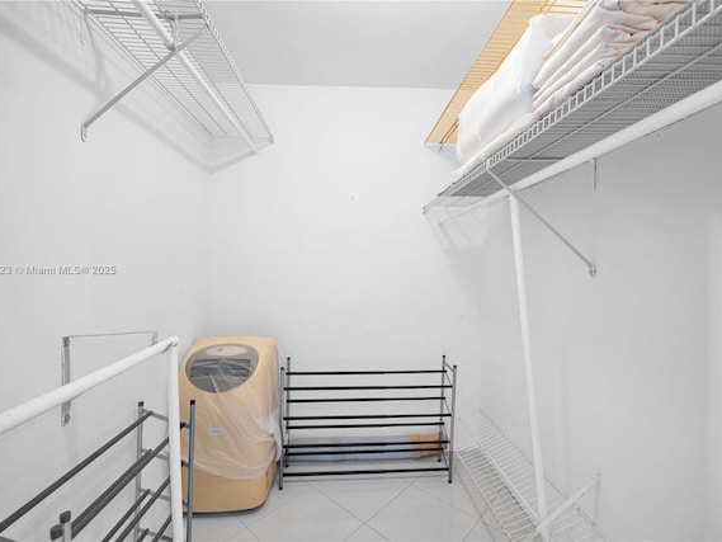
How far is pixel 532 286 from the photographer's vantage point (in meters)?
1.73

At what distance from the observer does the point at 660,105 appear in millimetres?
832

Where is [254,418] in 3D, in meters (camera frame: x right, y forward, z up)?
(-0.52, 1.67, -0.71)

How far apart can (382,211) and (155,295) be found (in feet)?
4.59

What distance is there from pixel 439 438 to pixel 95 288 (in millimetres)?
1993

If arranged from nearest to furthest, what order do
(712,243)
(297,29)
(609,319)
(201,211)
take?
(712,243)
(609,319)
(297,29)
(201,211)

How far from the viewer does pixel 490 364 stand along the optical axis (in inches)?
87.6

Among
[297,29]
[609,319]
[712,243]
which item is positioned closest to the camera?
[712,243]

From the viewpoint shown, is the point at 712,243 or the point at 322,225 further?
the point at 322,225

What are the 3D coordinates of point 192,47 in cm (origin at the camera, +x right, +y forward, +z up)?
(-70, 143, 93)

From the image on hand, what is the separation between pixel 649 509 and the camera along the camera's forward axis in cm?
105

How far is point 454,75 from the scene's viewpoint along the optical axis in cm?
212

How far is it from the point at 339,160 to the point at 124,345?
159 centimetres

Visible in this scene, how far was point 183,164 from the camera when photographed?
5.95 ft

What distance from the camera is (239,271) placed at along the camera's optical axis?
7.31 ft

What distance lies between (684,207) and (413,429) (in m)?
1.89

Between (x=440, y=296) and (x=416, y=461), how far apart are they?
3.46 ft

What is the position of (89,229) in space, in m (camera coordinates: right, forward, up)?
(-0.87, 1.10, 0.13)

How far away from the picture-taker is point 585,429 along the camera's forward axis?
53.2 inches

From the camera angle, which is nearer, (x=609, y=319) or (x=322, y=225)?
(x=609, y=319)

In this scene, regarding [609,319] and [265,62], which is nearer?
[609,319]

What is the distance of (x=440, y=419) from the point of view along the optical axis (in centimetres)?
226

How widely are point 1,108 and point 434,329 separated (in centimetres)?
218
